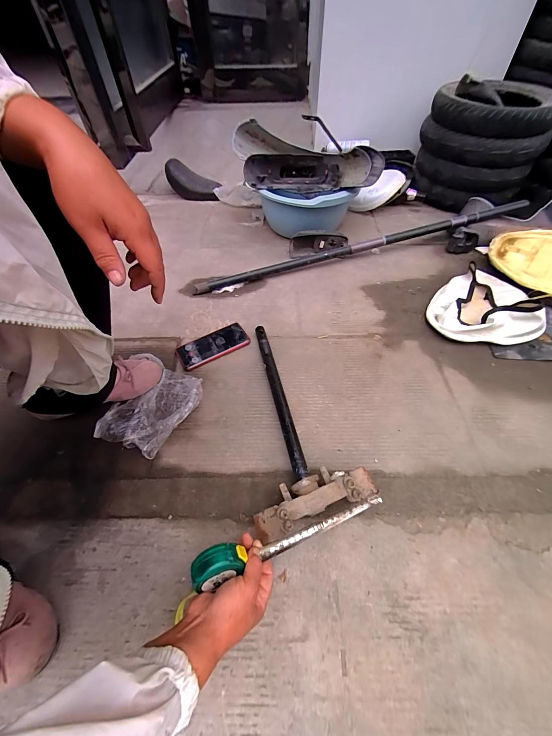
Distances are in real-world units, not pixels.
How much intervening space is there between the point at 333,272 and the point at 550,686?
84.4 centimetres

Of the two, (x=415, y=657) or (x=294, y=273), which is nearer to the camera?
(x=415, y=657)

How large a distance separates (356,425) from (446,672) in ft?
1.114

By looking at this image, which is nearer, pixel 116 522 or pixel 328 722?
pixel 328 722

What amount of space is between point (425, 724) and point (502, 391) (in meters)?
0.548

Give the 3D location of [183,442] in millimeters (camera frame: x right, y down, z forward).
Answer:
(-174, 140, 552)

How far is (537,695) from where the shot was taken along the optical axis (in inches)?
13.84

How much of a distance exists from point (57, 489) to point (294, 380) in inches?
18.46

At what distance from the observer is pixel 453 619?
39.5 centimetres

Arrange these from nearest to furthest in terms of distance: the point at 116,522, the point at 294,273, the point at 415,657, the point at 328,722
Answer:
the point at 328,722 → the point at 415,657 → the point at 116,522 → the point at 294,273

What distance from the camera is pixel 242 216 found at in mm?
1039

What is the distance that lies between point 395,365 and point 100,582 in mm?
651

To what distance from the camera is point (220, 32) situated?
177.5 centimetres

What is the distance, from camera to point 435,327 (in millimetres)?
709

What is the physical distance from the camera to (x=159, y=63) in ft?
3.693

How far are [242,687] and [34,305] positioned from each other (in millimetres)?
479

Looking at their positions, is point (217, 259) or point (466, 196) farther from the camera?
point (466, 196)

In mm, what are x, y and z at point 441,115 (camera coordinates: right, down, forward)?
(542, -828, 964)

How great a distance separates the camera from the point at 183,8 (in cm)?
174.4

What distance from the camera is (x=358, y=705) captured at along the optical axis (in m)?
0.347

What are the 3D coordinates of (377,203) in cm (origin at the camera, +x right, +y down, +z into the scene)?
(34.8, -56.5, 100.9)

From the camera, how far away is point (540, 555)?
1.433ft

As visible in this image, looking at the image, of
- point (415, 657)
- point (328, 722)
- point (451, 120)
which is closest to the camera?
point (328, 722)
